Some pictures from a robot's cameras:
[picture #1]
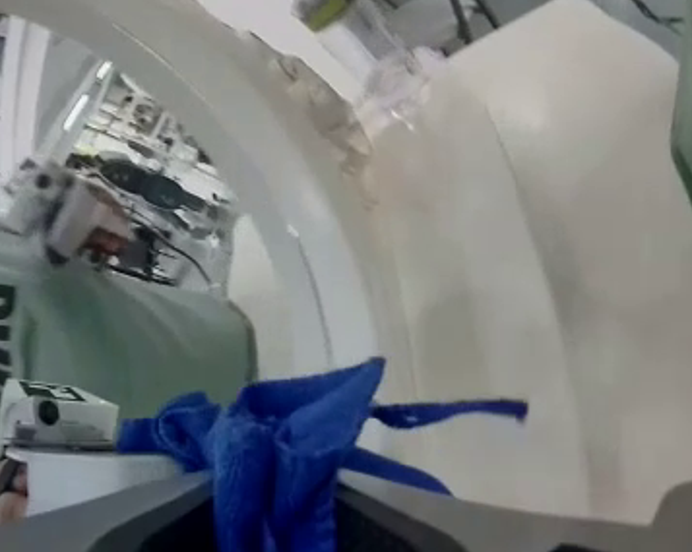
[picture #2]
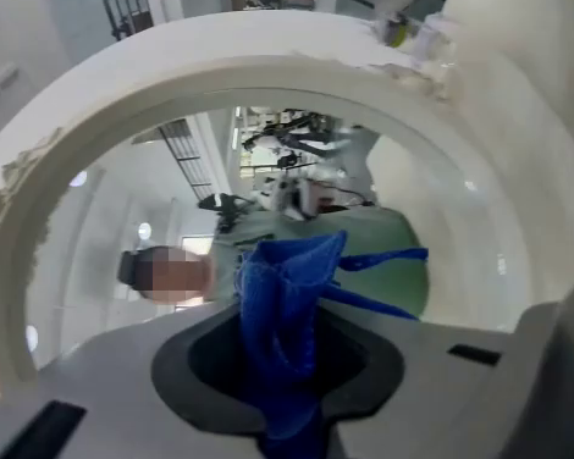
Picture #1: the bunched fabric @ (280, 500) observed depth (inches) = 2.9
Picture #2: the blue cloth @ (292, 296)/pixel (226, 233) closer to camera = blue cloth @ (292, 296)
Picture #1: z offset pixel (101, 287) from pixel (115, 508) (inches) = 12.1
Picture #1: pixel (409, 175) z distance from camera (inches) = 13.2
